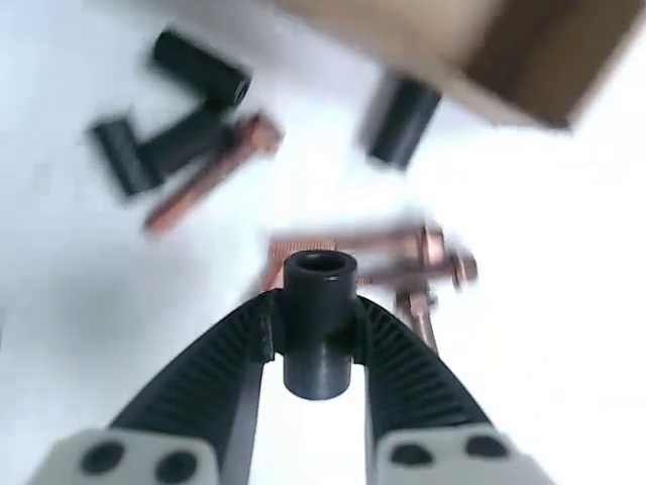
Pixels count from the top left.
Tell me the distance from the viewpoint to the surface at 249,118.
18.6 centimeters

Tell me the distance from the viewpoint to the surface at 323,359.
12.3 centimeters

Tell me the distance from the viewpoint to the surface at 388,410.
8.8 centimeters

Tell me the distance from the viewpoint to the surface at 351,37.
16.4 centimeters

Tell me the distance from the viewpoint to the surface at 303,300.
11.8 centimeters

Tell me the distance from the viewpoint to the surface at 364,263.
20.7 centimeters

